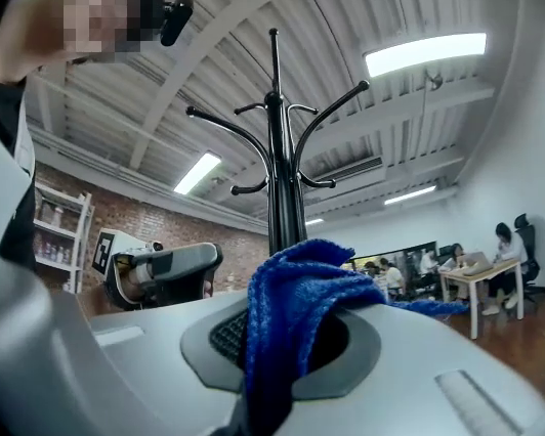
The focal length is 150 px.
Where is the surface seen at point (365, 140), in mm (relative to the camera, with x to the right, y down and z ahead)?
(1466, -1236, 2039)

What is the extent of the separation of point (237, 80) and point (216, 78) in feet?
0.729

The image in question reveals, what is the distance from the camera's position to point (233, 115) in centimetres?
171.3

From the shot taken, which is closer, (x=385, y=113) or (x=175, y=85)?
(x=175, y=85)

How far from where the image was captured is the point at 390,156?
90.87 inches

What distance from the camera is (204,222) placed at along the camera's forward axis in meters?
3.478

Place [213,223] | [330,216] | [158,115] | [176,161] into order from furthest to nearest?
[330,216]
[213,223]
[176,161]
[158,115]

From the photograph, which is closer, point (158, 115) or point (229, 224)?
point (158, 115)

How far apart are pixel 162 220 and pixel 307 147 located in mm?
2928

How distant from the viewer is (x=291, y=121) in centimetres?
180.7

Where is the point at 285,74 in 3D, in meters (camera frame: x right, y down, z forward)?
(0.100, -1.477, 1.222)

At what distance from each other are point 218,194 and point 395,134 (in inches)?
136.67

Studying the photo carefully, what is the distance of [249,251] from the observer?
4.323m

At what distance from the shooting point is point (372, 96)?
1.334 metres

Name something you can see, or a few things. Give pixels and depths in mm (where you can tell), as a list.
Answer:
- curved hooks (321, 118): 250 mm
- cloth (288, 329)
- pole (283, 197)

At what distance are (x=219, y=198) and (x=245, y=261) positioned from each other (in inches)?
74.34

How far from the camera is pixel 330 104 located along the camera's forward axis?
60.34 inches

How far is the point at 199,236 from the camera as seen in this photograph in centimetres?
329.0
